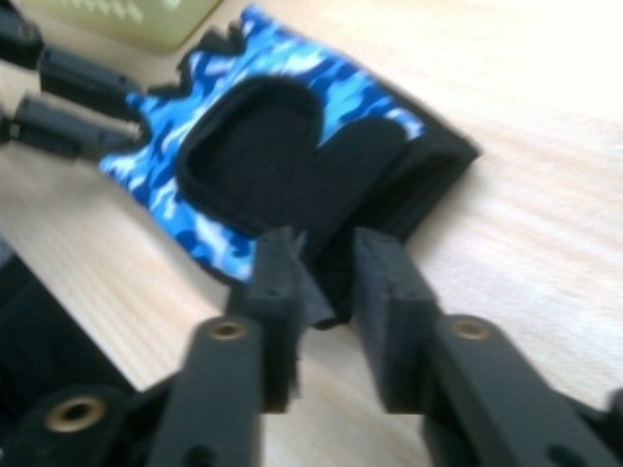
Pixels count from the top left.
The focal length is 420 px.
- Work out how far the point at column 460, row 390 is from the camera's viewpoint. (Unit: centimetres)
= 5.8
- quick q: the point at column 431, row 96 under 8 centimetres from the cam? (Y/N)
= N
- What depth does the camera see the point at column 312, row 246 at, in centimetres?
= 9.9
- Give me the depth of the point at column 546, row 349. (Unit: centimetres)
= 11.1
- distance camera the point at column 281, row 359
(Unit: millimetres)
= 71
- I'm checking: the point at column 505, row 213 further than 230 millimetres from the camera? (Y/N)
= N
